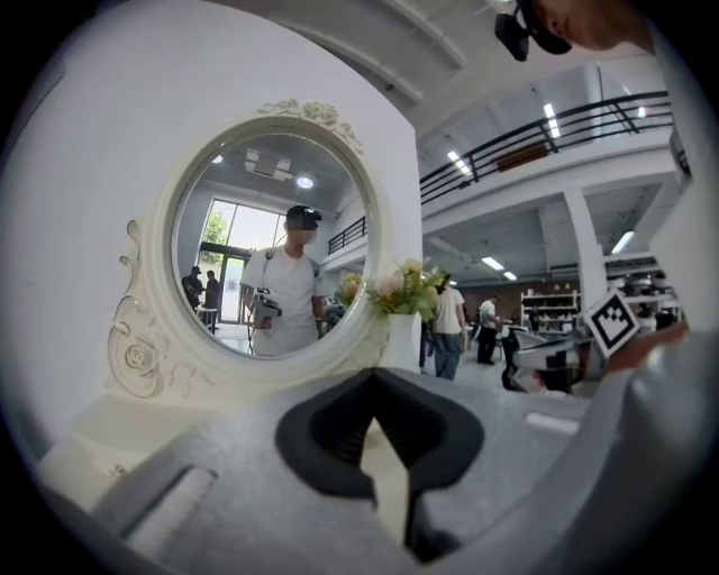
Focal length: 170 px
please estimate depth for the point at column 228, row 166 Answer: Depth: 29.9 cm.
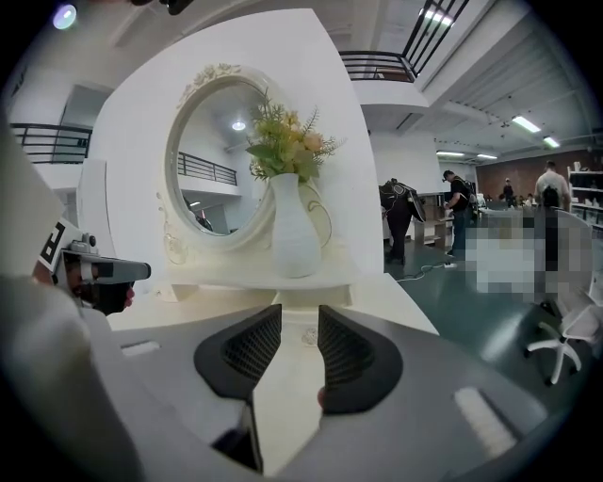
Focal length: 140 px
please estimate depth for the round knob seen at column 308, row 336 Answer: Depth: 21.7 cm.
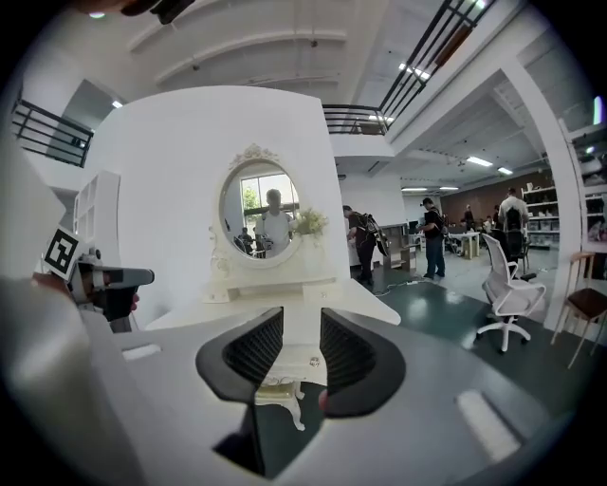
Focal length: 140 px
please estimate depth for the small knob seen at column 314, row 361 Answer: Depth: 41.5 cm.
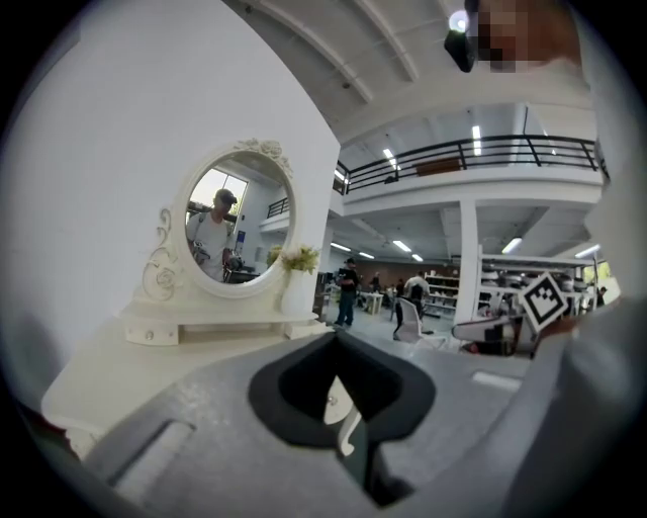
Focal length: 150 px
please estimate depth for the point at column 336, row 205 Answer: Depth: 361.3 cm.
